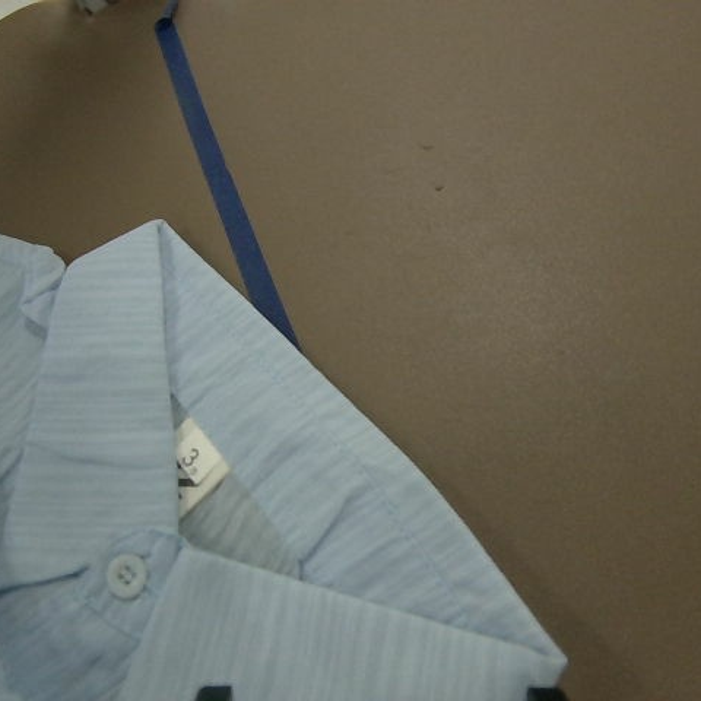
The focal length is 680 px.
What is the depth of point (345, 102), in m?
0.28
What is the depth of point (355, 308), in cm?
23.1
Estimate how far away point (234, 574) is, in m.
0.19
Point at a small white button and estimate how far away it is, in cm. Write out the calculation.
Location: (129, 568)
Edge pixels: (127, 554), (127, 599)
Apparent size = 599 − 554 = 45 px
Real size ≈ 1.3 cm
Distance from the camera = focal length × real size / apparent size = 680 × 1.3 / 45 = 19.6 cm
